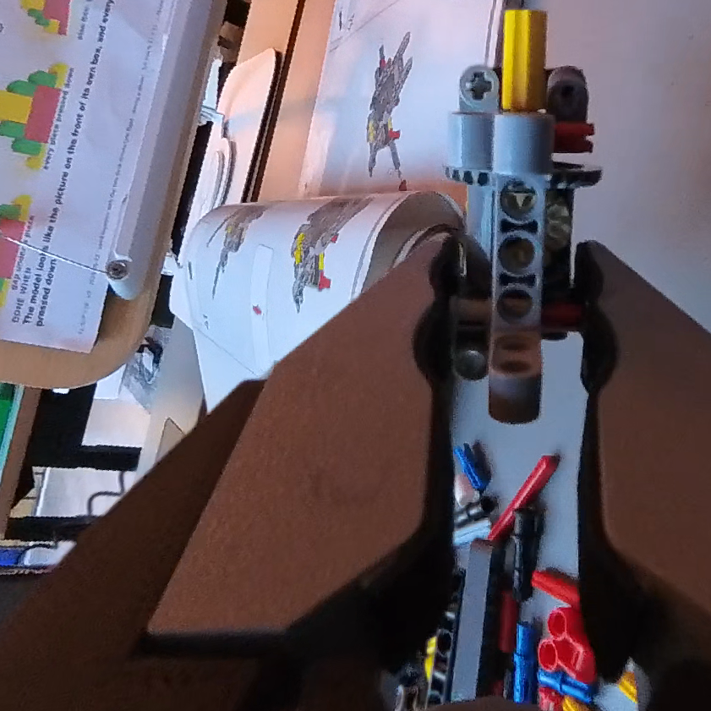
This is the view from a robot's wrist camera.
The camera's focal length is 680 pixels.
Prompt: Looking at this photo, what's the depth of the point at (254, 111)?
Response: 0.542 metres

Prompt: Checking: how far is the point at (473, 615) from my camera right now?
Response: 0.189 metres

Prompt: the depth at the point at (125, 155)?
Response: 0.462 metres

